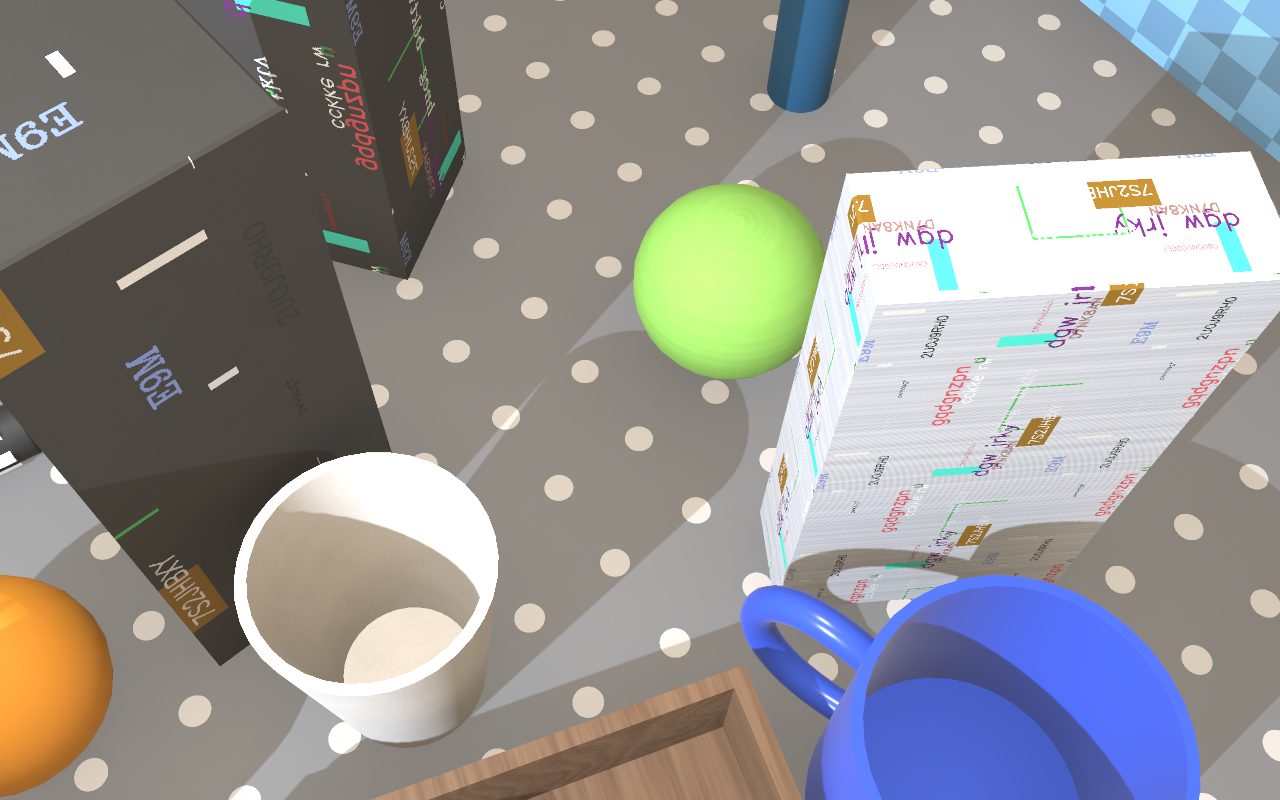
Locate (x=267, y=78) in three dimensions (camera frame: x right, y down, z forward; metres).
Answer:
(-0.116, -0.100, 0.387)

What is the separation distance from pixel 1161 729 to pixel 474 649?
0.176 metres

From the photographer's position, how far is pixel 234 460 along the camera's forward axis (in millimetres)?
316

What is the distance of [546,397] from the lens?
0.440m

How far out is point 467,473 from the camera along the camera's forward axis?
42.4 cm

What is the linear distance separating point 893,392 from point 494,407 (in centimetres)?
18.7

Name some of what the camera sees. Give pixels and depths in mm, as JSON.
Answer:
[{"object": "cup", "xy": [374, 593], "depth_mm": 382}, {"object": "ball", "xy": [728, 280], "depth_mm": 393}]

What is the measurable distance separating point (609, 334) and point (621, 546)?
84 millimetres

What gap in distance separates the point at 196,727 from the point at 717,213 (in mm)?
226

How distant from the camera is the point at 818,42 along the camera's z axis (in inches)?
18.83

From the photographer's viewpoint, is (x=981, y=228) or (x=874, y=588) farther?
(x=874, y=588)

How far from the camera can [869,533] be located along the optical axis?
35.4 cm

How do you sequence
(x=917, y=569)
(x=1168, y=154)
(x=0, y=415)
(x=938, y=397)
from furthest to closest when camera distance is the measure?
(x=1168, y=154)
(x=0, y=415)
(x=917, y=569)
(x=938, y=397)

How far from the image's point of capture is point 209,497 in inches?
12.58

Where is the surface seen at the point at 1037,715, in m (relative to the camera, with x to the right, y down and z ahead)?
(0.121, 0.096, 0.378)

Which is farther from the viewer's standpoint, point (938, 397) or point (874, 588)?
point (874, 588)

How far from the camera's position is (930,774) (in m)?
0.373

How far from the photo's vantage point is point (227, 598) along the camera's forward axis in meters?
0.361
